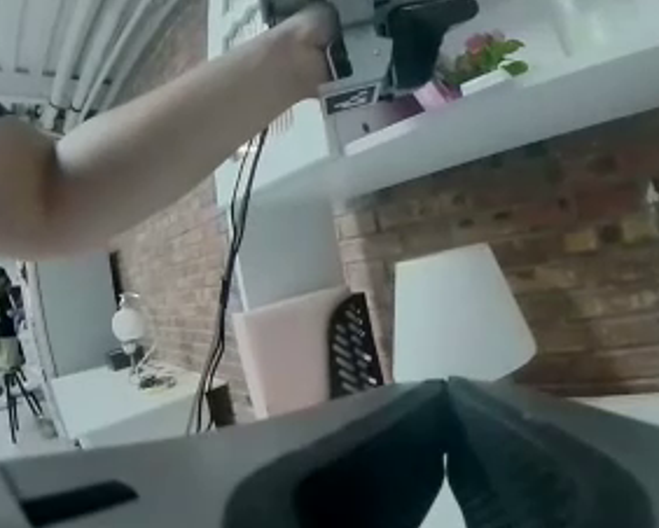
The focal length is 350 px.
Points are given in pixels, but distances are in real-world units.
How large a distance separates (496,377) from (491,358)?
0.024 meters

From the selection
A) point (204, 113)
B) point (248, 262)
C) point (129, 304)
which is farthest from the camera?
point (129, 304)

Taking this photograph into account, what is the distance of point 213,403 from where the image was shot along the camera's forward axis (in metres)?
1.445

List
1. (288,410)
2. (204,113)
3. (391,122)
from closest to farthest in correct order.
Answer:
(204,113)
(391,122)
(288,410)

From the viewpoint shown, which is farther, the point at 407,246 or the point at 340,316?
the point at 407,246

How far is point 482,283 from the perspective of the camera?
1.416 feet

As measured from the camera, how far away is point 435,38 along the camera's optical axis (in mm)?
284

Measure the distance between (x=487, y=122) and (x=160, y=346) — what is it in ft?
6.888

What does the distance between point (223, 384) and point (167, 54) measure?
1508 millimetres

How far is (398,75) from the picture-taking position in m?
0.300

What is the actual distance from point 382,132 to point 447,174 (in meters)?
0.309

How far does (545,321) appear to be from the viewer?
538 millimetres

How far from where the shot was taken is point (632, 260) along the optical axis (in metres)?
0.415

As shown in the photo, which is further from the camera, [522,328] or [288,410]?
[288,410]

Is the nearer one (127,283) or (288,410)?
(288,410)

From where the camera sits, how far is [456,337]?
42.7 cm

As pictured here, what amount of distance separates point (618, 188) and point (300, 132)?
483 millimetres

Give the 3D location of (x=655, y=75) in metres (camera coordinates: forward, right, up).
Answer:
(0.213, 0.306, 0.182)

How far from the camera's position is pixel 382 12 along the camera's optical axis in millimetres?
240

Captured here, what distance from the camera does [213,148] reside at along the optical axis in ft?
0.944

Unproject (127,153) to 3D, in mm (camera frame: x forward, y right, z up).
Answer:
(268, -161, 79)

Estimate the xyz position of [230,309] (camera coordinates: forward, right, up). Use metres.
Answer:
(1.329, -0.357, -0.164)

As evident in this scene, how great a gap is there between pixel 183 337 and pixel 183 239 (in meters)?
0.473
